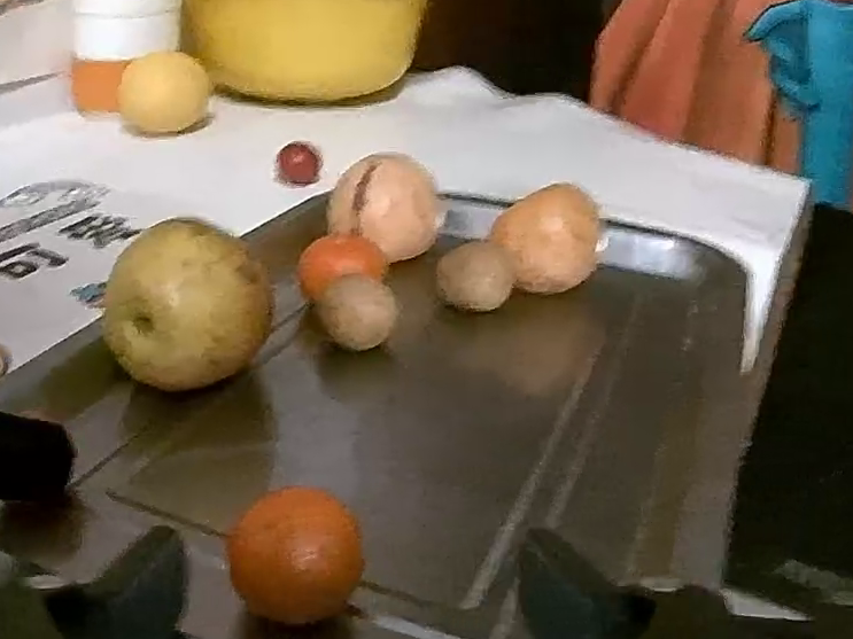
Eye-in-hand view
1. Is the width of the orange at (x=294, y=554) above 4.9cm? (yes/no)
no
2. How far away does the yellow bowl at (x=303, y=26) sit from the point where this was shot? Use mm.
569mm
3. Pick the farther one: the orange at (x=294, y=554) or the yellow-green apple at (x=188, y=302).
the yellow-green apple
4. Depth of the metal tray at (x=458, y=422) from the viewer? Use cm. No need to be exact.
26cm
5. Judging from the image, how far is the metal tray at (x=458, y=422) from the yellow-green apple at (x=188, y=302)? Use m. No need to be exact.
0.09m
